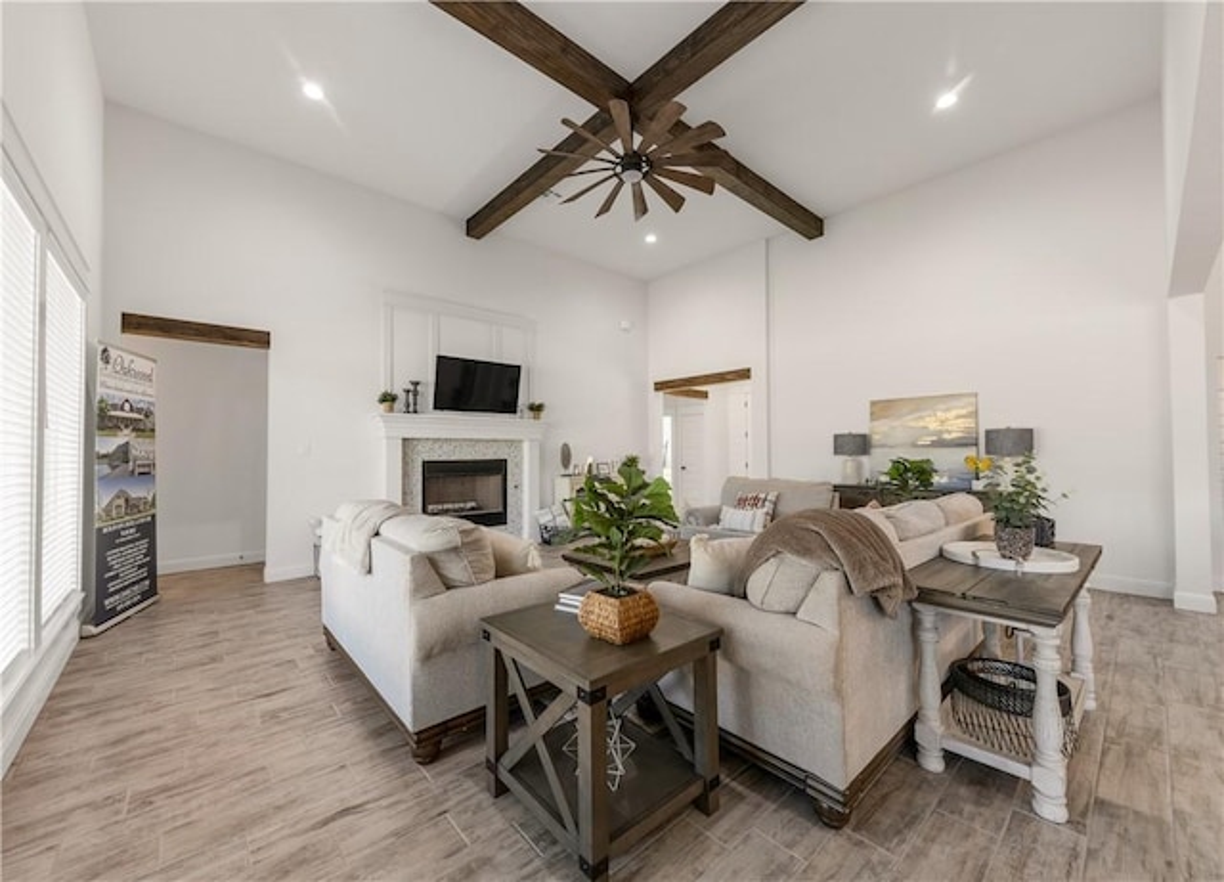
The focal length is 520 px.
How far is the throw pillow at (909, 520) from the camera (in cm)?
254.4
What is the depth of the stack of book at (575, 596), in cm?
199.3
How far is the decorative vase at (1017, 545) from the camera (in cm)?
225.2
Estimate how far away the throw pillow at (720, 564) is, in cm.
213.7
